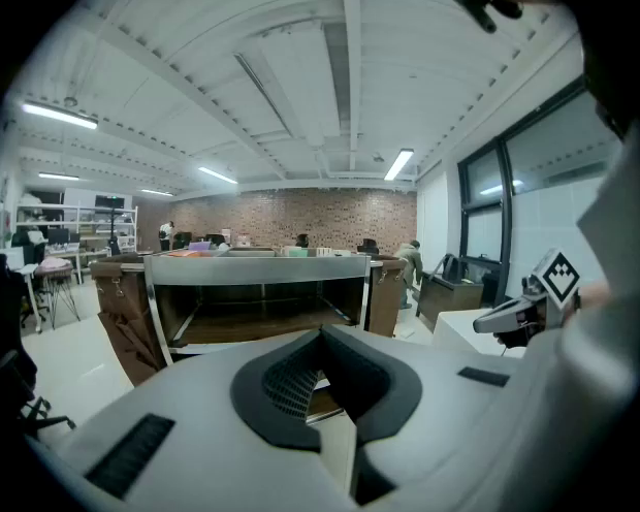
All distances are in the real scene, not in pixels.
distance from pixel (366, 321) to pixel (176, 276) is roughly 0.76 m
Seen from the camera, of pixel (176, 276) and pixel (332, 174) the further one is pixel (332, 174).
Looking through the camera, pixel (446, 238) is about 2.21 m away.
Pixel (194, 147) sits 2.14 m from the camera.
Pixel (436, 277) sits 1.78 m from the camera.
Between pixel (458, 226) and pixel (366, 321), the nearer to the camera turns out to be pixel (366, 321).
